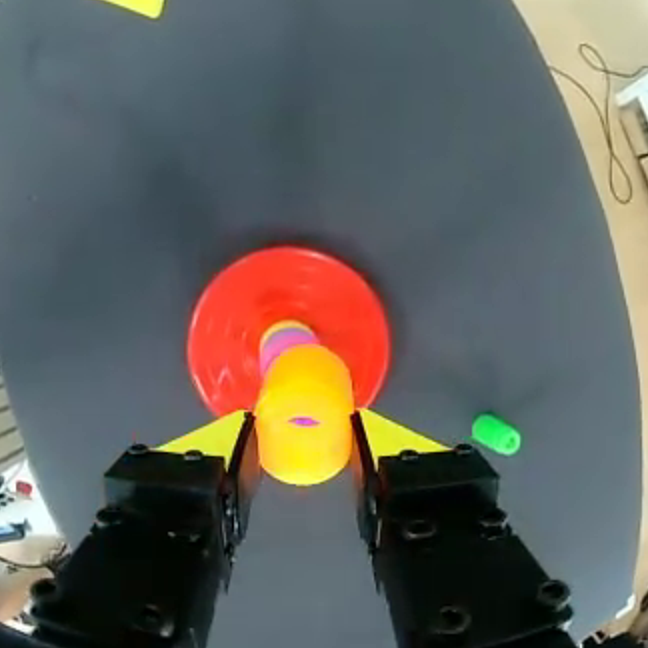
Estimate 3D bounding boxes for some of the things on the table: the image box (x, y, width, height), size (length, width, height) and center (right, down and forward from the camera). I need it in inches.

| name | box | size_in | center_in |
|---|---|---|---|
| green cylinder | [472, 414, 50, 42] | [1.1, 1.0, 2.1] | [6.3, 4.2, 14.5] |

